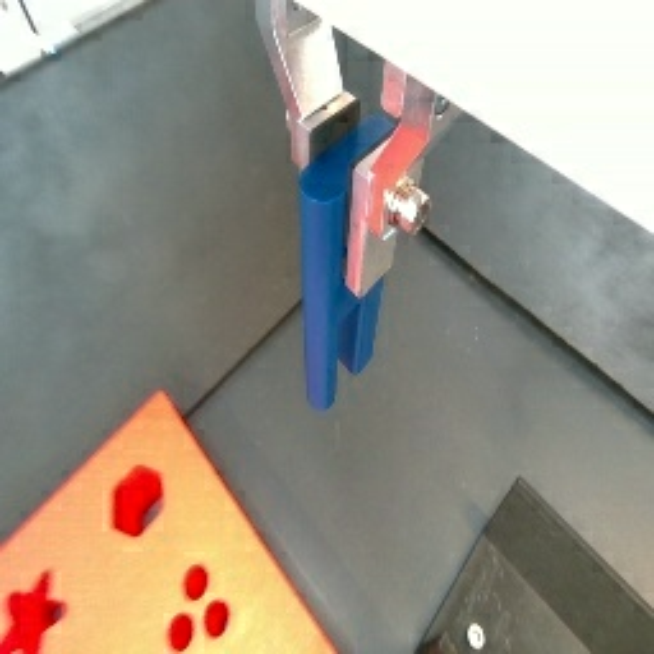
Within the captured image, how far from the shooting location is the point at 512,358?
1.126 feet

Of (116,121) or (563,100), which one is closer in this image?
(563,100)

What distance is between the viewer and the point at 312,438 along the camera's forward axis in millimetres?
320

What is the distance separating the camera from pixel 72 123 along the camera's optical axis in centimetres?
27.2

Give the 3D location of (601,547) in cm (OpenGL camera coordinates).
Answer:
(19.8, -11.5, -27.7)

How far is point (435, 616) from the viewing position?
0.260 meters

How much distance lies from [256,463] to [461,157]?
28.1cm

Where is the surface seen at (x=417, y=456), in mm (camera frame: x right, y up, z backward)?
(76, -74, -311)

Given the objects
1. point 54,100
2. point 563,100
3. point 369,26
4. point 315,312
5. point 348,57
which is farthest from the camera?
point 348,57

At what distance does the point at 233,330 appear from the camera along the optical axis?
0.339m

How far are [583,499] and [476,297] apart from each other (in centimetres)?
15.0

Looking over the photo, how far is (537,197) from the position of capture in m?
0.344

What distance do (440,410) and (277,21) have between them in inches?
10.44

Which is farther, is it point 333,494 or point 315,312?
point 333,494

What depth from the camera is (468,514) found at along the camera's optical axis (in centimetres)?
29.0

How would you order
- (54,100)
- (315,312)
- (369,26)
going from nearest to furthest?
(369,26) → (315,312) → (54,100)

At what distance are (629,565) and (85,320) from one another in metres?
0.401

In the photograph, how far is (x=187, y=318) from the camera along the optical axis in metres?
0.320

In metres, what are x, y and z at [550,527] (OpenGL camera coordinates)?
(0.147, -0.095, -0.253)

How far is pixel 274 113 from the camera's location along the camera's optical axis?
1.130 ft

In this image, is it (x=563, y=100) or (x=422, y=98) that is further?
(x=422, y=98)

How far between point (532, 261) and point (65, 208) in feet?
1.214

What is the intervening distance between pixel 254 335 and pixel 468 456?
190 mm
